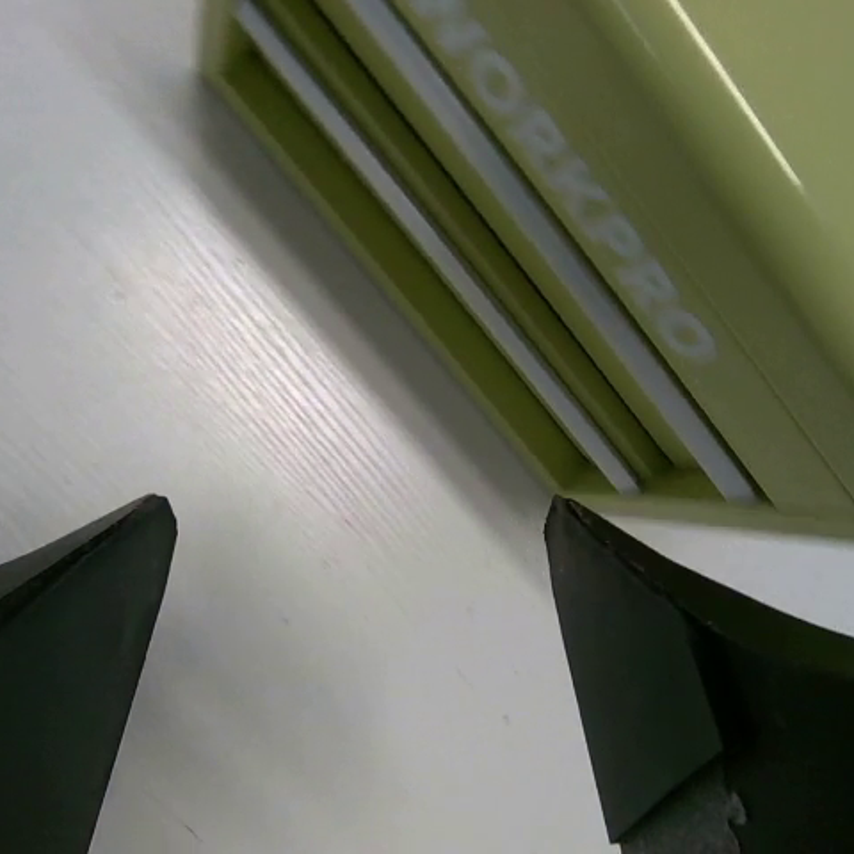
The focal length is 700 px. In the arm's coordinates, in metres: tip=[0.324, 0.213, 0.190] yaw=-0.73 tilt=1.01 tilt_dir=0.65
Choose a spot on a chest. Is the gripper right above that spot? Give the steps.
Chest: at (673, 212)
Spot straight below the gripper: (259, 507)
Error right in the picture ≈ 0.075 m
Error up in the picture ≈ 0.074 m
Picture right, in the arm's axes = (cos(yaw), sin(yaw)) = (cos(-0.73), sin(-0.73)) = (0.745, -0.667)
Picture up, in the arm's axes = (-sin(yaw), cos(yaw)) = (0.667, 0.745)
Move = error right × picture right + error up × picture up = 0.075 × (0.745, -0.667) + 0.074 × (0.667, 0.745) = (0.105, 0.005) m
Goal = tip + move = (0.324, 0.213) + (0.105, 0.005) = (0.429, 0.218) m
Distance to move = √(0.105² + 0.005²) = 0.105 m
Lined up (within 0.02 m)? 0.105 ≥ 0.02, so no
